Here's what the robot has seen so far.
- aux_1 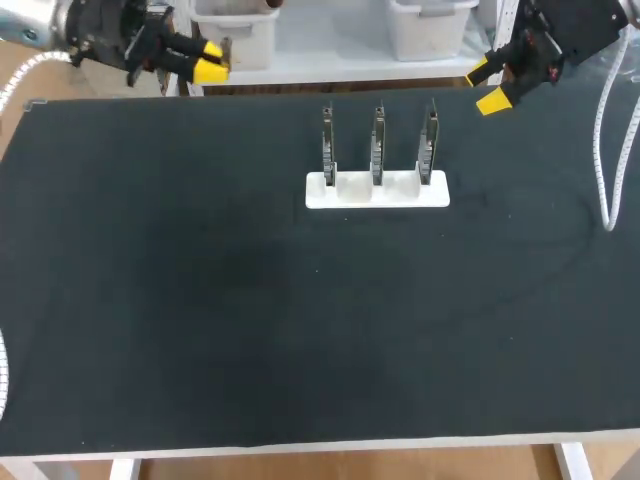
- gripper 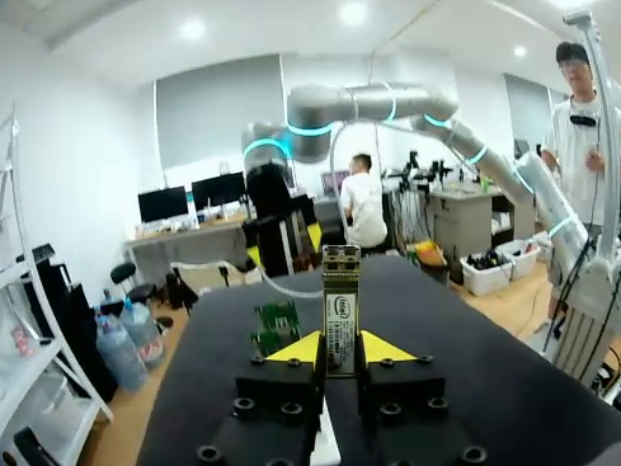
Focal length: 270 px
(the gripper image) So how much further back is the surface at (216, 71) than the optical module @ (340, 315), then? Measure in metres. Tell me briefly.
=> Something like 2.65 m.
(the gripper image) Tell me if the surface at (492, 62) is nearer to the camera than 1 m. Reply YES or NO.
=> NO
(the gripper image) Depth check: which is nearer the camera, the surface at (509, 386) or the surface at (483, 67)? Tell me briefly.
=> The surface at (509, 386) is closest.
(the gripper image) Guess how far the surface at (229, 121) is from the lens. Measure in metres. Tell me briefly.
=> 2.93 m from the camera.
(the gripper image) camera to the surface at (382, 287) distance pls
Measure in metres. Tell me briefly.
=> That's 0.69 m.
